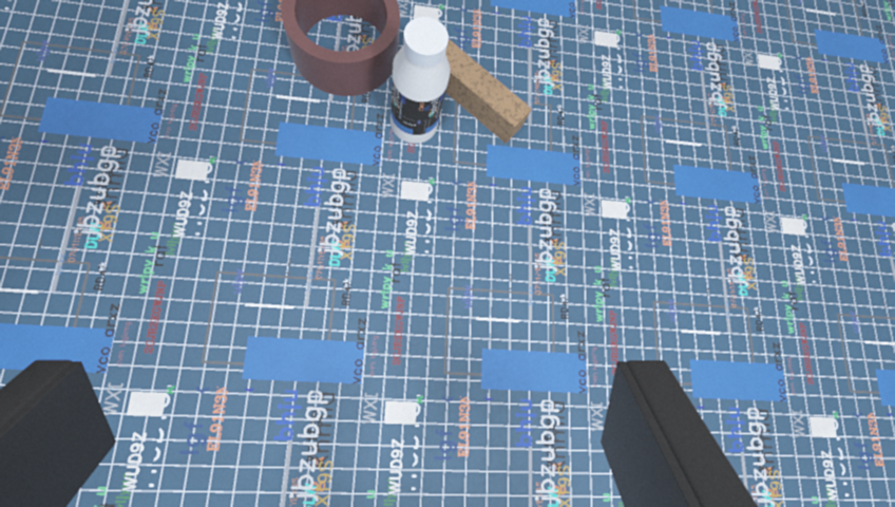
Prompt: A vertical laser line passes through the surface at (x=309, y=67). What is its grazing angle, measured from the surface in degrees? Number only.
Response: 0

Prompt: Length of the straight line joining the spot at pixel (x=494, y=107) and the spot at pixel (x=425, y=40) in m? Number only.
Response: 0.107

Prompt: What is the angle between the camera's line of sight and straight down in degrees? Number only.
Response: 16

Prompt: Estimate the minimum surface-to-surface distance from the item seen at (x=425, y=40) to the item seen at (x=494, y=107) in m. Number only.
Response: 0.022

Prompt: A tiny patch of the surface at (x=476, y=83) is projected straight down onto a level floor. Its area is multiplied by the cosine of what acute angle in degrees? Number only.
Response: 1

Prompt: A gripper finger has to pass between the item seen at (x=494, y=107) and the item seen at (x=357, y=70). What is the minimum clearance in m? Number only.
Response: 0.021

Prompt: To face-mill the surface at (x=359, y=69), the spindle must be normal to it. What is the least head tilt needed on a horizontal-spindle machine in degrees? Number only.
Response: 0

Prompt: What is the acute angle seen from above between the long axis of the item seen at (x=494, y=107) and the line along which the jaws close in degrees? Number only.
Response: 41

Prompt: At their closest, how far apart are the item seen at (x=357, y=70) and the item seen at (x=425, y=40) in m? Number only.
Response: 0.025

